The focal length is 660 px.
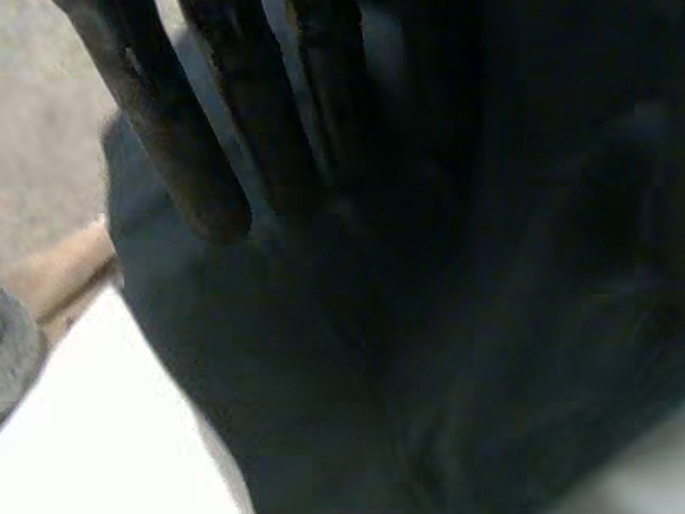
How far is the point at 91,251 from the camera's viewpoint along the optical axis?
416 mm

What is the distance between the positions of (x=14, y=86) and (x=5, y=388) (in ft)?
1.337

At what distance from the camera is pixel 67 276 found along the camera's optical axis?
1.324 feet

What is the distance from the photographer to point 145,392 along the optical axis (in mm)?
267

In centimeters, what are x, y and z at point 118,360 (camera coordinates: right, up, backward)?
(-9.8, -4.6, -30.5)

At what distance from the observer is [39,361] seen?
346mm

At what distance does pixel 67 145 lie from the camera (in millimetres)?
660

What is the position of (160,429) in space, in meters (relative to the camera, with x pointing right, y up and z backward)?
(-0.063, -0.061, -0.239)

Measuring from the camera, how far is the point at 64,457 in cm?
25.3

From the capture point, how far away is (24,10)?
0.624 m

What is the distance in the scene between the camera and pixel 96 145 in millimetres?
669

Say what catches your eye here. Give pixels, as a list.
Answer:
- dark cloth (521, 335)
